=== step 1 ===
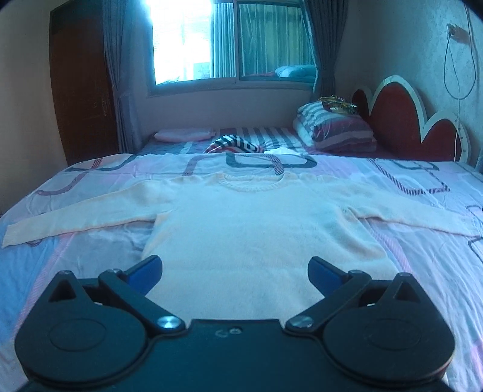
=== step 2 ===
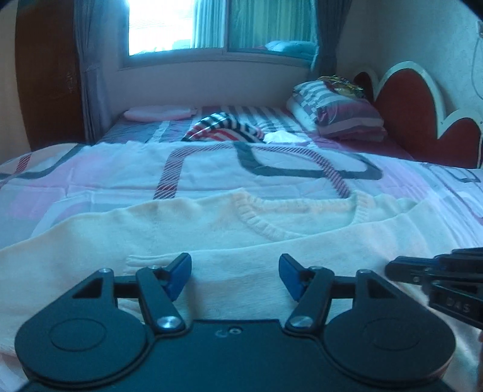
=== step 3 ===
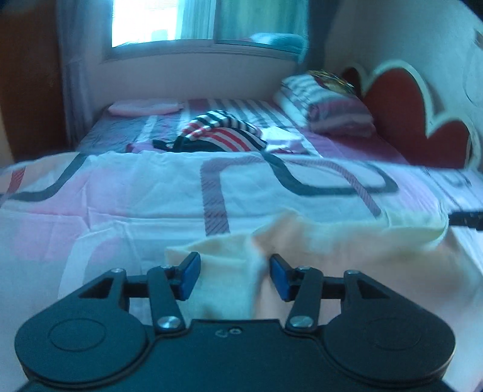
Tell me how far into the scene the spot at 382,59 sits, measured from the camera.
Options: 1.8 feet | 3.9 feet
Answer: 3.9 feet
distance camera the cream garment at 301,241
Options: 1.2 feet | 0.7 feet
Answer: 0.7 feet
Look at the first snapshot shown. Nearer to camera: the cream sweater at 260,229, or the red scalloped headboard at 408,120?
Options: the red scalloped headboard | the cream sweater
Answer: the cream sweater
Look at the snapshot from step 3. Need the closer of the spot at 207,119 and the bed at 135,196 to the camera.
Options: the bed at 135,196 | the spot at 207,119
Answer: the bed at 135,196
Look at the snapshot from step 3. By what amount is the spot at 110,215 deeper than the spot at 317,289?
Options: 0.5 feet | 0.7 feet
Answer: 0.5 feet
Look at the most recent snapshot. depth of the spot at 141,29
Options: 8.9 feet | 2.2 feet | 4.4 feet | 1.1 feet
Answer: 4.4 feet
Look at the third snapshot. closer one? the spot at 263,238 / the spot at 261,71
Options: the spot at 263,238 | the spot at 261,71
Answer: the spot at 263,238
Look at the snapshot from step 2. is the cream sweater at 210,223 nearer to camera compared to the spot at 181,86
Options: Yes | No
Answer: Yes
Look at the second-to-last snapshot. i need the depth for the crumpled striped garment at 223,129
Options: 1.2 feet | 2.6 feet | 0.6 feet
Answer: 2.6 feet
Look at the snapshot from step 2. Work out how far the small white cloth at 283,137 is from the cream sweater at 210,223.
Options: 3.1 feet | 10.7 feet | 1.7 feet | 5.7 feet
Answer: 3.1 feet
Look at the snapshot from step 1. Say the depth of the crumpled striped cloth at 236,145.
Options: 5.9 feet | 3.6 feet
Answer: 3.6 feet
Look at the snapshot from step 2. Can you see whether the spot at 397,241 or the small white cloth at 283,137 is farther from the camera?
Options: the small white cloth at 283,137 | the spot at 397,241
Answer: the small white cloth at 283,137
